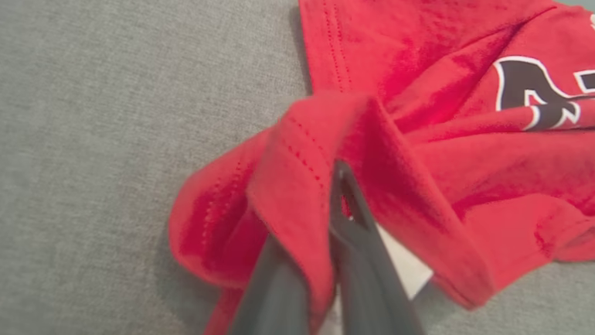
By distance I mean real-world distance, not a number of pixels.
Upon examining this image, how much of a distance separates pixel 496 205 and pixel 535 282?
0.041 m

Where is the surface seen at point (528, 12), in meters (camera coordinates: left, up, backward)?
(-0.120, 0.080, -0.184)

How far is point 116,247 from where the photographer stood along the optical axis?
0.122 m

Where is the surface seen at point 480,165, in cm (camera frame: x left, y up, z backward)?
(-7.0, 0.0, -14.5)

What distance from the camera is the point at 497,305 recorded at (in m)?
0.155

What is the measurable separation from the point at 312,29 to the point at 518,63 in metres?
0.104

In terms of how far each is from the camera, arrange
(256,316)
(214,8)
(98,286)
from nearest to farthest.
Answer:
(256,316), (98,286), (214,8)

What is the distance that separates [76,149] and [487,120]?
0.511 feet

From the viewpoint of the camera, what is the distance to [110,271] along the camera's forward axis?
0.119 metres

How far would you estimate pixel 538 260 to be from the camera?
0.153 m

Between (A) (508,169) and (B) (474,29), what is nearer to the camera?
(A) (508,169)

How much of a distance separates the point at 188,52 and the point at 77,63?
0.041 m

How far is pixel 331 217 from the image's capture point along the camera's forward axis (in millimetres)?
81

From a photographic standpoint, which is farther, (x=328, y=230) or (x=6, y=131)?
(x=6, y=131)

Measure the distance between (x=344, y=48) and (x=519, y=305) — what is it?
0.134 meters

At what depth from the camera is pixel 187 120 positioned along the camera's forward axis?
14.7 centimetres

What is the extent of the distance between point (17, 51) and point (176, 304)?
0.107m

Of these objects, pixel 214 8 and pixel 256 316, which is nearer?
pixel 256 316

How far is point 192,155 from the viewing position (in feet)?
0.462

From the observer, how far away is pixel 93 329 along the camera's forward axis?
113mm

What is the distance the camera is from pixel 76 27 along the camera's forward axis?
0.495ft

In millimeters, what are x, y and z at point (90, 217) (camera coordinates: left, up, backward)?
(63, -15, -123)

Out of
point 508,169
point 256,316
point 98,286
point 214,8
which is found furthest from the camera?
point 214,8
